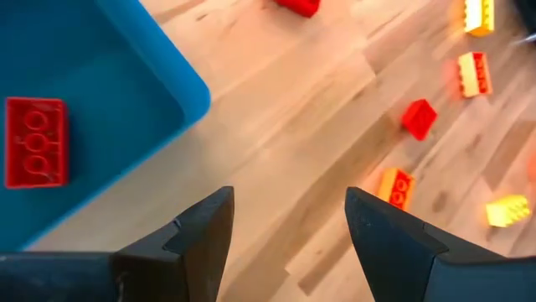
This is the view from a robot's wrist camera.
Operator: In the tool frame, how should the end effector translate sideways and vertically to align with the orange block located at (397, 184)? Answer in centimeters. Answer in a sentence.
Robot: Aligning the claw with the orange block located at (397, 184) in the end effector's frame takes 14.2 centimeters right and 9.1 centimeters down.
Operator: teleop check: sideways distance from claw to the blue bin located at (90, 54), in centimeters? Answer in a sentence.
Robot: I need to move sideways to line up with the blue bin located at (90, 54), and the move is 16.9 centimeters left.
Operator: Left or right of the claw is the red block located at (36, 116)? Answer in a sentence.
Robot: The lateral correction needed for the red block located at (36, 116) is to the left.
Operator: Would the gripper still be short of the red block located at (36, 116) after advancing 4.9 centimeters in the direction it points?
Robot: Yes.
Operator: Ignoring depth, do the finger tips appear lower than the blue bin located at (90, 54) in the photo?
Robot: Yes.
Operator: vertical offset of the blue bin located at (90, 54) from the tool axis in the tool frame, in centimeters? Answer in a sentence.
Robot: The up/down offset of the blue bin located at (90, 54) from the tool axis, in the gripper's own frame, is 5.6 centimeters up.
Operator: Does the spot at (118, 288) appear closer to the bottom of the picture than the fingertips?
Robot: Yes.
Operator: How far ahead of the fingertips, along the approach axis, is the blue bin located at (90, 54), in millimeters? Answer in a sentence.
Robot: Counting only the direction the gripper points, the blue bin located at (90, 54) is ahead of the jaw tips by 154 millimeters.
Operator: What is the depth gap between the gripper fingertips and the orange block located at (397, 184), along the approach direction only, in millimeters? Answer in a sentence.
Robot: For the fingertips to be even with the orange block located at (397, 184), the arm must advance 197 millimeters.
